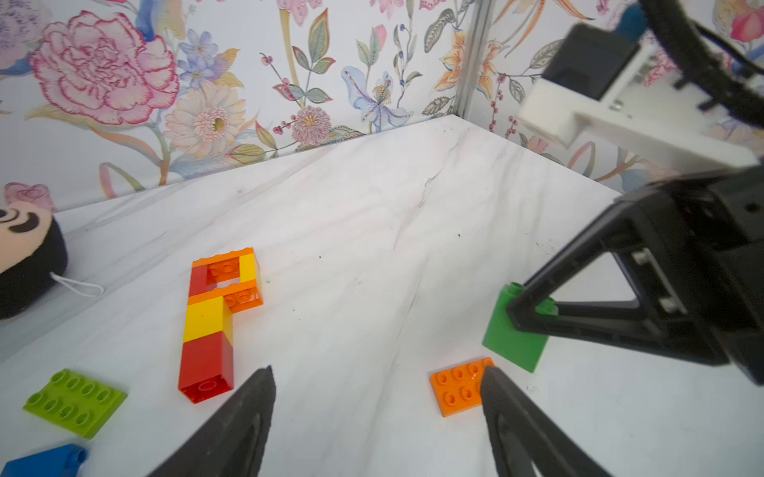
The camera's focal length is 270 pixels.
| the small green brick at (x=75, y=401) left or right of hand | left |
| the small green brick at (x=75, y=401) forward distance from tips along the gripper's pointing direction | 3 inches |
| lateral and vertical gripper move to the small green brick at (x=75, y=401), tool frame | left 10 inches and down 5 inches |
